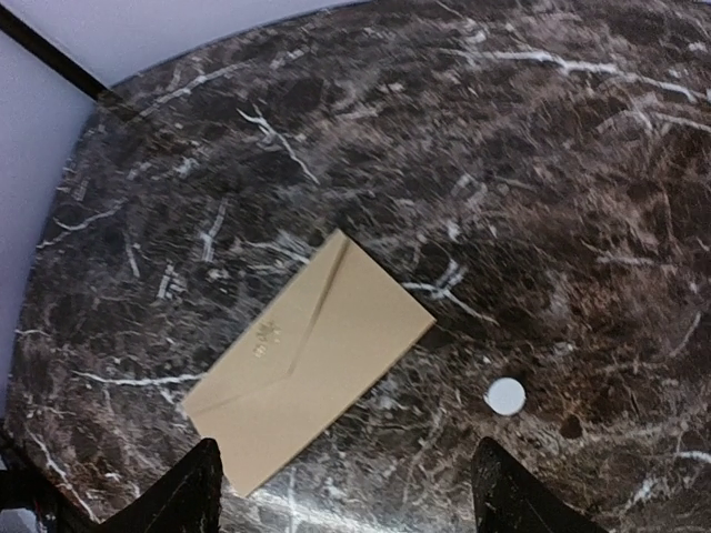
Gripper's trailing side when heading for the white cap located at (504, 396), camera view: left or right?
left
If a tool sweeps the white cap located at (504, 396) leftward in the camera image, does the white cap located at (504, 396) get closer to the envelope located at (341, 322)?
yes
